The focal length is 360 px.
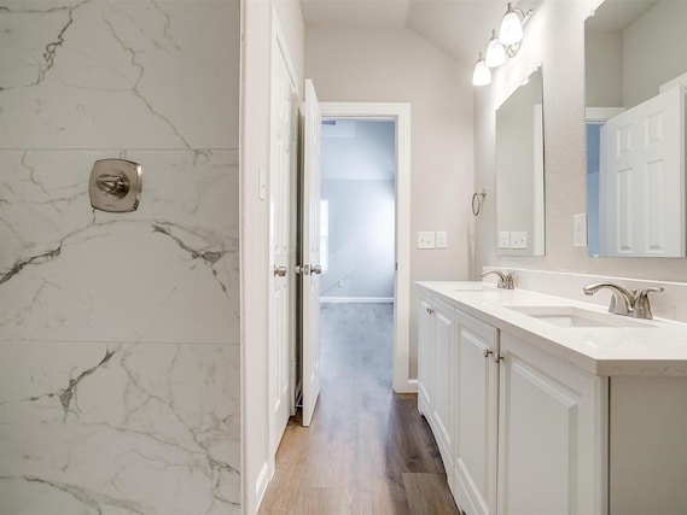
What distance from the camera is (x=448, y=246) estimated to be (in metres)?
2.47

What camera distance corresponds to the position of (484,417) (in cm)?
106

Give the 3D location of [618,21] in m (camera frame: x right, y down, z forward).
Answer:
(0.89, -0.76, 1.15)

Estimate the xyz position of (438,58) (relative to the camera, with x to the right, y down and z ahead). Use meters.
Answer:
(0.65, -1.36, 2.45)

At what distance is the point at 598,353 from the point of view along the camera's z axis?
597 millimetres

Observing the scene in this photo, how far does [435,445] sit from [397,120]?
1.98m

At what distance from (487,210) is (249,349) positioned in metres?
1.75

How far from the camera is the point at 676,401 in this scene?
0.59 m

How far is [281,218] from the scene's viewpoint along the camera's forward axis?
182 cm

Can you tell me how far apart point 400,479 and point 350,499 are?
0.24 meters

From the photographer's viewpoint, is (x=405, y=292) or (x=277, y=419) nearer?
(x=277, y=419)

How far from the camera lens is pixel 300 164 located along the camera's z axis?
7.76 ft

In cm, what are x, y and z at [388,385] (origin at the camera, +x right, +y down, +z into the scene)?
(33, 94, 263)

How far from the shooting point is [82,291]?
2.74 ft

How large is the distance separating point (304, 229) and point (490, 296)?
1.00 meters

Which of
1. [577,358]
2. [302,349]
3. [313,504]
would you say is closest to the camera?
[577,358]

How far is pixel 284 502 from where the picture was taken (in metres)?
1.38

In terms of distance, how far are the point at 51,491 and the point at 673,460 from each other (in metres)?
1.27

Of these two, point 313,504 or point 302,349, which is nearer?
point 313,504

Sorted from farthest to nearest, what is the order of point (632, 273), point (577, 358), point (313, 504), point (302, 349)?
1. point (302, 349)
2. point (313, 504)
3. point (632, 273)
4. point (577, 358)

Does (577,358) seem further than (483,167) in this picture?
No

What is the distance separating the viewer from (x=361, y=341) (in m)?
4.03

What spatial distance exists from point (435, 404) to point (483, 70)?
1820 mm
